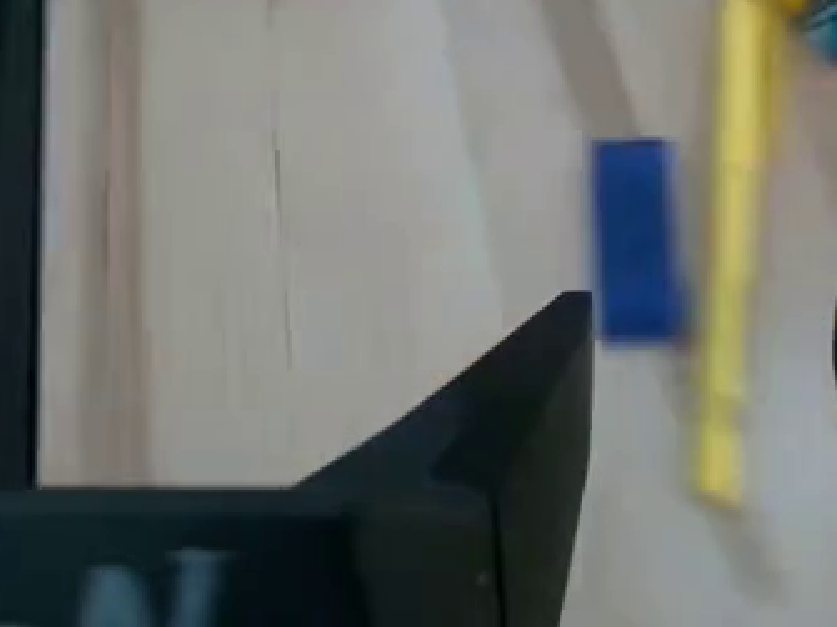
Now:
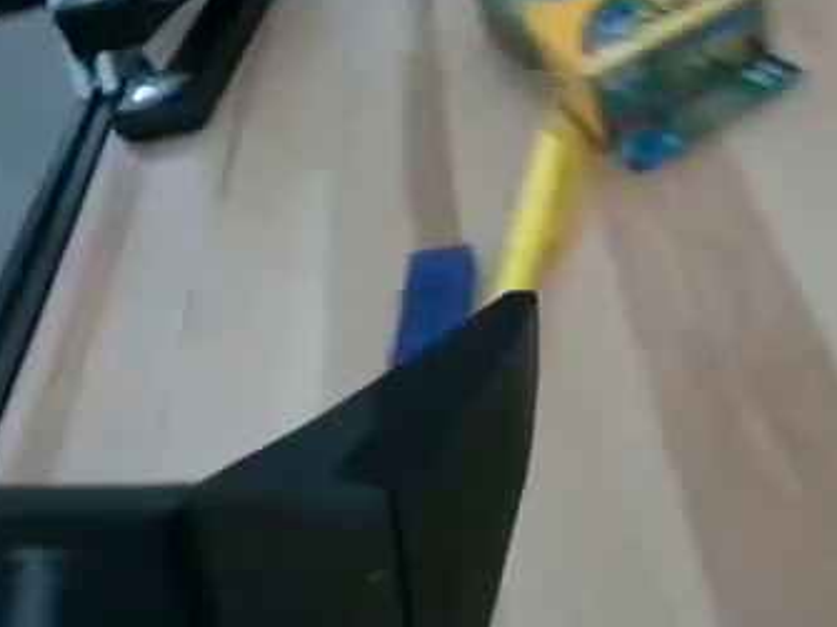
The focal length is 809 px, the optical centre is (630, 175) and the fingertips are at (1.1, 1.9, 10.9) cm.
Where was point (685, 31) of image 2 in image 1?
out of view
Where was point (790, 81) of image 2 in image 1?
out of view
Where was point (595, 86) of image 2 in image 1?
out of view
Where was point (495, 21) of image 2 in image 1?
out of view
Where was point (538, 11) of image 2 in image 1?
out of view
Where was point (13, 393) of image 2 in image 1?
[45, 264]
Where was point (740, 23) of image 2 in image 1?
out of view
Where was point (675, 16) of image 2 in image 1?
out of view
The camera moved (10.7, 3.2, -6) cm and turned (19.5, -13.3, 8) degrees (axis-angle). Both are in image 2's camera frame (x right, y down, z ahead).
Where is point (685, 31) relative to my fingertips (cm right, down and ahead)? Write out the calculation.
Match in image 1: out of view, so can't triangulate
Depth by eye ≈ 27.2 cm
Right of the camera = (x − centre x) × depth / focal length = (685 − 630) × 27.2 / 809 = 1.8 cm
Down from the camera = (y − centre y) × depth / focal length = (31 − 175) × 27.2 / 809 = -4.8 cm
Offset = (right, down, depth) − fingertips = (1.8, -4.8, 27.2) − (1.1, 1.9, 10.9) = (0.7, -6.7, 16.3) cm
Between the fingers? no
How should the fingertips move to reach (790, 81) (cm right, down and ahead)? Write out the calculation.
Match in image 1: out of view, so can't triangulate
Depth by eye ≈ 28.9 cm
Right of the camera = (x − centre x) × depth / focal length = (790 − 630) × 28.9 / 809 = 5.7 cm
Down from the camera = (y − centre y) × depth / focal length = (81 − 175) × 28.9 / 809 = -3.4 cm
Offset = (right, down, depth) − fingertips = (5.7, -3.4, 28.9) − (1.1, 1.9, 10.9) = (4.6, -5.3, 18.0) cm
Between the fingers? no
